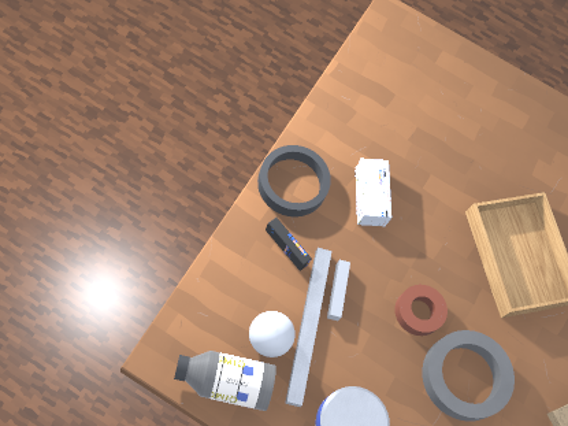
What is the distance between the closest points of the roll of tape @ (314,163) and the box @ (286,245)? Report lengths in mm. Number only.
18
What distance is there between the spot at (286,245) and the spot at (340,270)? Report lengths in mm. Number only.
77
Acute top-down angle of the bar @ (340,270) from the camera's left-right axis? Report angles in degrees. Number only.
79
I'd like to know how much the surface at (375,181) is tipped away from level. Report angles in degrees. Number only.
0
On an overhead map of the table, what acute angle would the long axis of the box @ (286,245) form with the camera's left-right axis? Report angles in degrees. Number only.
50
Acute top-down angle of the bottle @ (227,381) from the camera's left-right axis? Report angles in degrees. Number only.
10
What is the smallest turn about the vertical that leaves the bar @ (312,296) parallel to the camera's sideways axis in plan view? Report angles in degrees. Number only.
79
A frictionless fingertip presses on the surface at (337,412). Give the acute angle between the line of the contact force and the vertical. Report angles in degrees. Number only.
0
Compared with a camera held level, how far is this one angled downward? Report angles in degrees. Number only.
65
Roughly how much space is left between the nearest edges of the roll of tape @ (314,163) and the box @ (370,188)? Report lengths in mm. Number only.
41
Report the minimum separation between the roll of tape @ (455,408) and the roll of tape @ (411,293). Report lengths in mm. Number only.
12
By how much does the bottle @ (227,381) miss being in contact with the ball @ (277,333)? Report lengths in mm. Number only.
10
